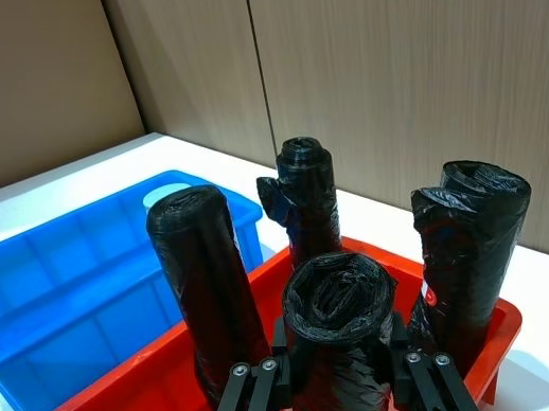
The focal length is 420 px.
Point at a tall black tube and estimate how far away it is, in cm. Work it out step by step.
Pixel: (190, 232)
Endpoints: (180, 306), (248, 283)
Apparent size = sqrt((248 - 180)^2 + (306 - 283)^2) = 72 px
Real size ≈ 3.9 cm
Distance = focal length * real size / apparent size = 420 * 3.9 / 72 = 22.8 cm
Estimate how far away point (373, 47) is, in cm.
43.8
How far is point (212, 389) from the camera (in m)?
0.262
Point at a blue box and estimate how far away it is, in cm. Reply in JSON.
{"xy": [77, 283], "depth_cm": 43.6}
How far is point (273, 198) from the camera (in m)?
0.286
